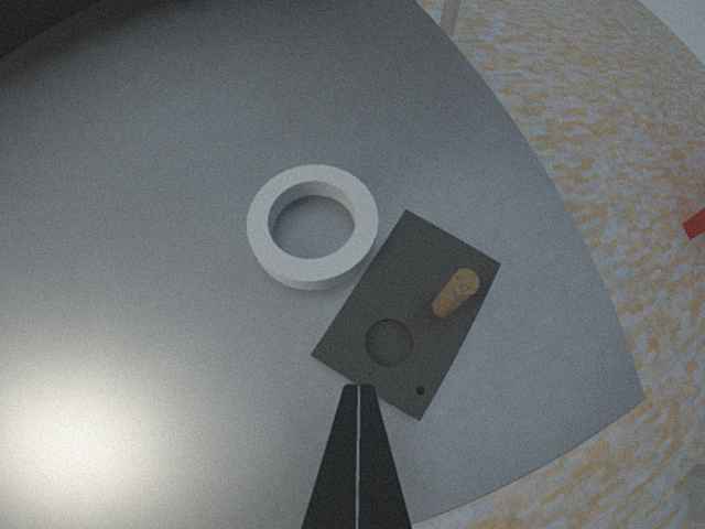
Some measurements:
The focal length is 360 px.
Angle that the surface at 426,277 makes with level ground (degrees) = 0
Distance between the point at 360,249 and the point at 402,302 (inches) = 2
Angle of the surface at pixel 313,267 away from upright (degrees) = 90
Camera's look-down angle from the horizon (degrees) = 69
